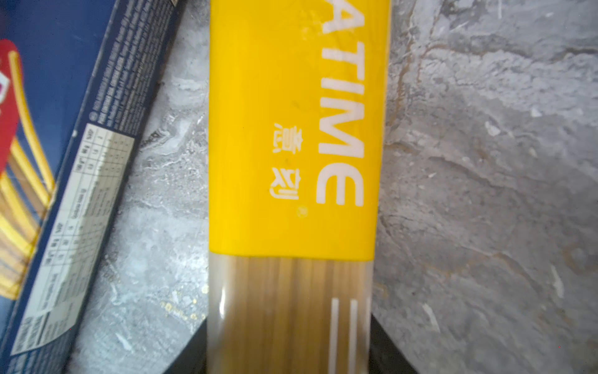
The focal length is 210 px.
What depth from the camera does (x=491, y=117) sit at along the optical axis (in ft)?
0.320

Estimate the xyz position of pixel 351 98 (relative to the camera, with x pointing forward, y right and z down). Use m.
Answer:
(0.065, 0.021, -0.025)

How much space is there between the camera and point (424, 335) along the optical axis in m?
0.096

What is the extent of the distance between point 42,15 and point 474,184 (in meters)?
0.196

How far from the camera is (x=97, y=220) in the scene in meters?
0.104

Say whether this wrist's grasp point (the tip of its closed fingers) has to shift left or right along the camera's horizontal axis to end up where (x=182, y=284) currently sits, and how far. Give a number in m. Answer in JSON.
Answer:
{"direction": "left", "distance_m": 0.053}

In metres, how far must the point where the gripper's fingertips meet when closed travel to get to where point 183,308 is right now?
0.056

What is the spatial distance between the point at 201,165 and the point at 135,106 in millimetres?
41

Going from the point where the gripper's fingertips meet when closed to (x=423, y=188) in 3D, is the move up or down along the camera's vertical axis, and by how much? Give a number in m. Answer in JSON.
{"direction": "up", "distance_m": 0.048}

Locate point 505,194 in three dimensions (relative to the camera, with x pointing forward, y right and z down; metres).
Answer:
(0.095, 0.101, 0.005)

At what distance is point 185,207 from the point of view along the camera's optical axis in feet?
0.371

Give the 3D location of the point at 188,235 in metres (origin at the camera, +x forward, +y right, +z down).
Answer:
(0.112, -0.052, 0.026)

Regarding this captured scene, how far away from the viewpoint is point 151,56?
0.105 meters

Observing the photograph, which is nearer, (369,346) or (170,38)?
(369,346)

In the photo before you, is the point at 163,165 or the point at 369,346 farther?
the point at 163,165

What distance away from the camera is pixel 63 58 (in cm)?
8.4

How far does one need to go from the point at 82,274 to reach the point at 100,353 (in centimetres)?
4.7

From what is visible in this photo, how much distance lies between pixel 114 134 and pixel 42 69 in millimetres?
31

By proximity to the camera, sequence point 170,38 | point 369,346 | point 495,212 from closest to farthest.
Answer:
point 369,346, point 495,212, point 170,38

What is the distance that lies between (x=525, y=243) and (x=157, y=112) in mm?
192

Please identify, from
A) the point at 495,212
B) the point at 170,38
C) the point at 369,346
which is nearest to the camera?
the point at 369,346

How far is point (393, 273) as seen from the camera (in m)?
0.099

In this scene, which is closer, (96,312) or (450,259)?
(450,259)

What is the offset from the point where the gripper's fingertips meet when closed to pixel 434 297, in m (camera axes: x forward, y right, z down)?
(0.002, 0.071, -0.001)

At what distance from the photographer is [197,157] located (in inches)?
4.48

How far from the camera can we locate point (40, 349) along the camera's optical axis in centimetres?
9.6

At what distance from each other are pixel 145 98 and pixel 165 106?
10 millimetres
